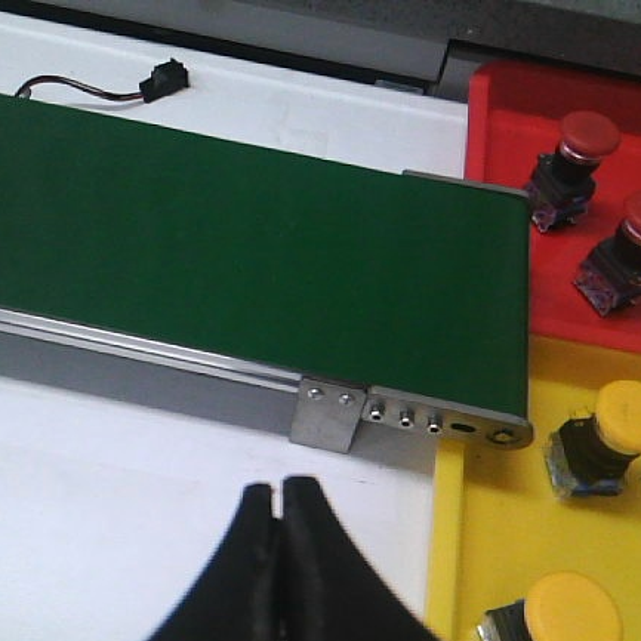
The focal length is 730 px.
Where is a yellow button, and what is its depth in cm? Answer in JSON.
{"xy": [573, 622], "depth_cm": 28.8}
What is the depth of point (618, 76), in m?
0.541
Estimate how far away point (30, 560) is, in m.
0.361
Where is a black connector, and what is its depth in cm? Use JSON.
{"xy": [169, 77], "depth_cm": 55.5}
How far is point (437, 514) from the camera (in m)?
0.360
